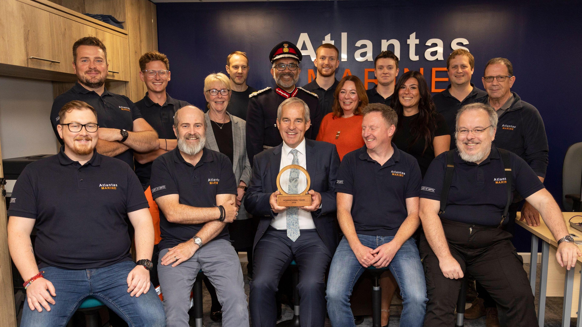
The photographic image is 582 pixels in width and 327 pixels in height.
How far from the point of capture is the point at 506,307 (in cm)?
239

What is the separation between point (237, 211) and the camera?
3014 mm

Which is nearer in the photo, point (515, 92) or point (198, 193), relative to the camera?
point (198, 193)

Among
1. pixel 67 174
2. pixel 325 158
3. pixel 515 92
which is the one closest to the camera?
pixel 67 174

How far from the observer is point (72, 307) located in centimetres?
215

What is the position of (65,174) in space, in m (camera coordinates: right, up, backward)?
(-1.33, -0.07, -2.31)

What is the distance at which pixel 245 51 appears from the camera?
192 inches

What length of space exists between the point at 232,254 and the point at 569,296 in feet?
7.08

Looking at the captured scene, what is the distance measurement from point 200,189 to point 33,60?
1804 millimetres

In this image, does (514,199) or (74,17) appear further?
(74,17)

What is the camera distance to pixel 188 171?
271 centimetres

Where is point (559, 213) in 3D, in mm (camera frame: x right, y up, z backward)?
(1697, -316, -2482)

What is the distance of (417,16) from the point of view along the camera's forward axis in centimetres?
466

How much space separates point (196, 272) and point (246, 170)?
1070 mm

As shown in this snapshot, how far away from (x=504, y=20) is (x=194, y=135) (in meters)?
3.96

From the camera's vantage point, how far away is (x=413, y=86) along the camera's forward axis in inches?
122

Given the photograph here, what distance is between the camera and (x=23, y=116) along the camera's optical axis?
3748 millimetres

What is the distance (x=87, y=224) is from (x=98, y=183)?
0.25 meters

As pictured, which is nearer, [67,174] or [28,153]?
[67,174]

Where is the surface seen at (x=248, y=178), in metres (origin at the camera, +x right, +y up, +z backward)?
(-0.36, -0.13, -3.28)

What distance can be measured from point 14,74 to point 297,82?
2.90 metres

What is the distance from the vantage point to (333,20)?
15.6ft

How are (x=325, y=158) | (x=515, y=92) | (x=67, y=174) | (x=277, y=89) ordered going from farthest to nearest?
(x=515, y=92), (x=277, y=89), (x=325, y=158), (x=67, y=174)
